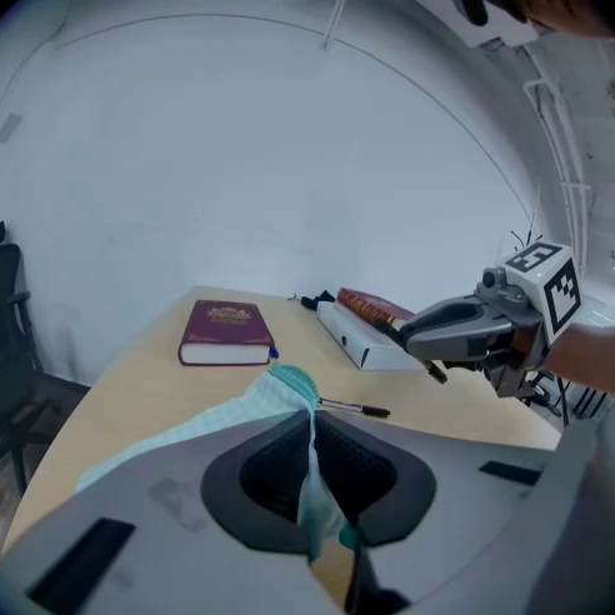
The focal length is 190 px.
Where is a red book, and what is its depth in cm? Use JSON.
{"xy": [224, 331], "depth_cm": 32.6}
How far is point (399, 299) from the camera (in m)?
1.007
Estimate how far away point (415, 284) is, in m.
0.999
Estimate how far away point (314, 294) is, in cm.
86.4
